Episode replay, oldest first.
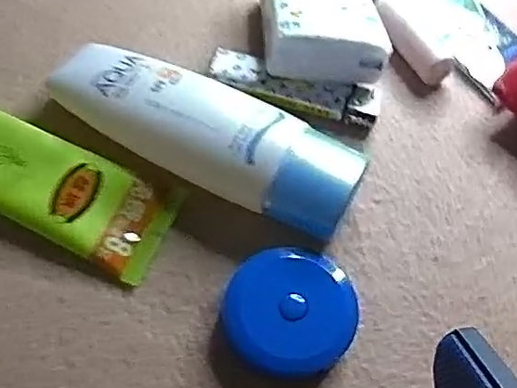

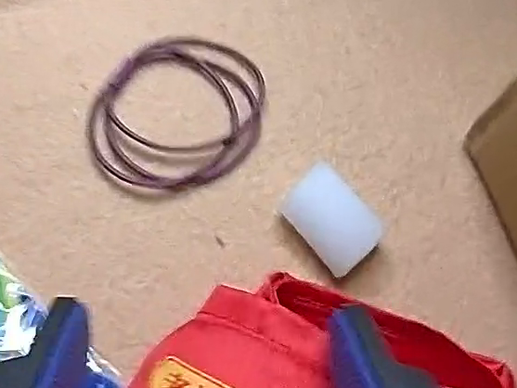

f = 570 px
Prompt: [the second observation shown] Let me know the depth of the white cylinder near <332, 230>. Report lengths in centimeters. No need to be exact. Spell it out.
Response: Sixteen centimetres.

